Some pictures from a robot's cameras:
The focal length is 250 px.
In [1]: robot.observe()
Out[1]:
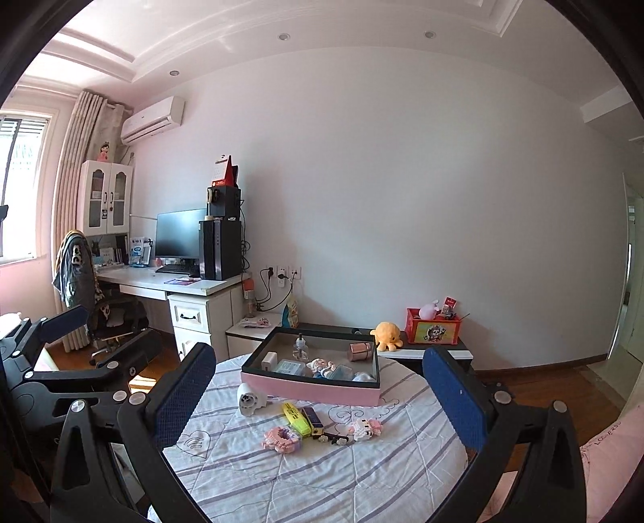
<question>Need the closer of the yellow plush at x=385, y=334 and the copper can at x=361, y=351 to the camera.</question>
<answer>the copper can</answer>
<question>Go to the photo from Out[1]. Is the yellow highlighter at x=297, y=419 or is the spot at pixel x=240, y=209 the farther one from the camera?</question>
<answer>the spot at pixel x=240, y=209</answer>
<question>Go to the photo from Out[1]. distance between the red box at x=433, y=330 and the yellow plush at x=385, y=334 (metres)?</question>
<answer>0.31 m</answer>
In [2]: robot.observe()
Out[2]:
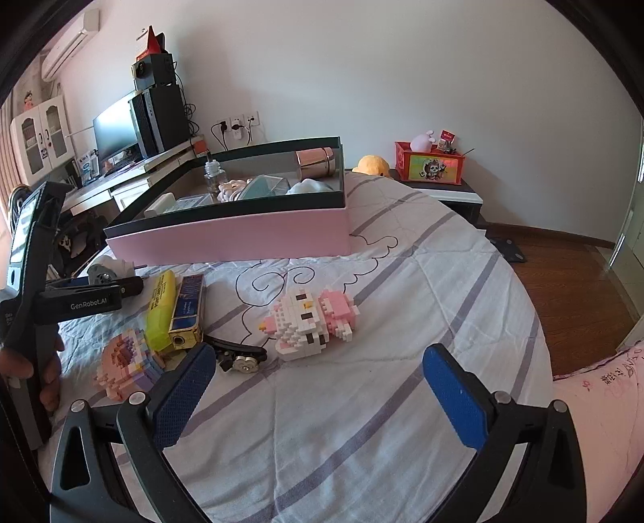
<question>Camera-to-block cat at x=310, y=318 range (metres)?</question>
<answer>0.13 m</answer>
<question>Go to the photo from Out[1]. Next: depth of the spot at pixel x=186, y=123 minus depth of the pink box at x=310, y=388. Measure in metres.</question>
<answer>1.22 m</answer>
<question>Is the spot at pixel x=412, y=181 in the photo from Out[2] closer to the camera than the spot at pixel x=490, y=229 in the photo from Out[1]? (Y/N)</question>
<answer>Y</answer>
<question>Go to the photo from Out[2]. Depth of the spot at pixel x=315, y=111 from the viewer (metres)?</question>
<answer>1.07 m</answer>
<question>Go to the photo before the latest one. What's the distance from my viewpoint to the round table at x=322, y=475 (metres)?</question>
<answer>0.26 m</answer>
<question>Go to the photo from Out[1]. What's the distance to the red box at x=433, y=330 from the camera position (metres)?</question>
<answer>1.33 m</answer>
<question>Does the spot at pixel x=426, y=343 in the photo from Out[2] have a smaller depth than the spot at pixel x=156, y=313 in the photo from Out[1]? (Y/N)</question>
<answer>Y</answer>
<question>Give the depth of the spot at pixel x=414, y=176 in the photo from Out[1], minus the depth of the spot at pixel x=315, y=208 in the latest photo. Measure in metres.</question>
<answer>1.24 m</answer>
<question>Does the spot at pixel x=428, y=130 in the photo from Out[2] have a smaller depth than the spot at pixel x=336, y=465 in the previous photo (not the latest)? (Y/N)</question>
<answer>N</answer>
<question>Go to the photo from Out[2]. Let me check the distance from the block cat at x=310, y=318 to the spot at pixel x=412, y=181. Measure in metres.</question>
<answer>1.14 m</answer>
